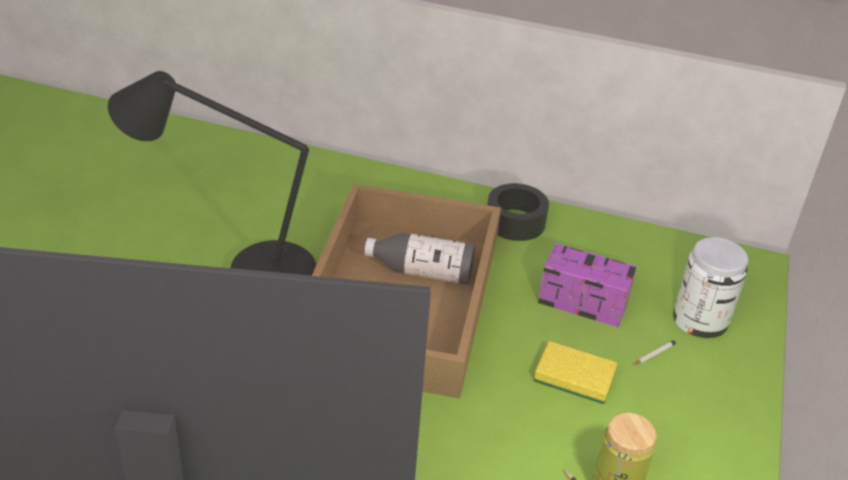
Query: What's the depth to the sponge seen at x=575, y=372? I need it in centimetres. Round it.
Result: That's 150 cm.
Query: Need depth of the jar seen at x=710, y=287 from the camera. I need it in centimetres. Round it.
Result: Its depth is about 154 cm.
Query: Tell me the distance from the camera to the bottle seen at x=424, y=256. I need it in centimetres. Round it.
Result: The depth is 163 cm.
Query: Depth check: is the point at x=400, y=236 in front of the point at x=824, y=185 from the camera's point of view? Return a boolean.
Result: True
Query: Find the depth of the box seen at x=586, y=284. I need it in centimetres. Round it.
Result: 159 cm or so.
